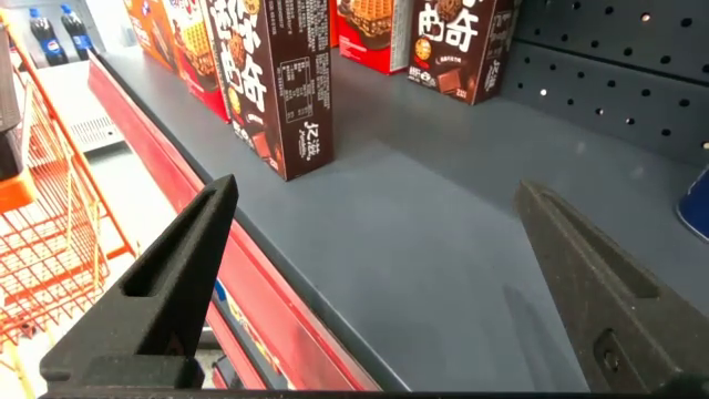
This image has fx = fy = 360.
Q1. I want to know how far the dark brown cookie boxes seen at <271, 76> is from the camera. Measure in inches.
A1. approx. 8.4 inches

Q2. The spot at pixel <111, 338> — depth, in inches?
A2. approx. 2.6 inches

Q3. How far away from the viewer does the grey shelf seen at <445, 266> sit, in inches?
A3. approx. 8.5 inches

